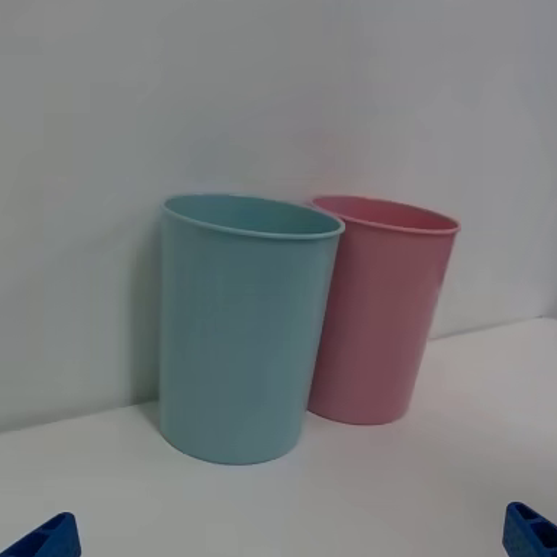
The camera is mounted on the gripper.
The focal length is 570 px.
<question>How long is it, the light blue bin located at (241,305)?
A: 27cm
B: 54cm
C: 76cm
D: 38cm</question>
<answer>A: 27cm</answer>
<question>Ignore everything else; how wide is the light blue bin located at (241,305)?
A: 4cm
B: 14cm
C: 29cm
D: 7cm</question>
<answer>B: 14cm</answer>
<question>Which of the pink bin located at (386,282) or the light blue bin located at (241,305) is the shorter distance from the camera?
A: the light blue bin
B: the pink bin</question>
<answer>A: the light blue bin</answer>
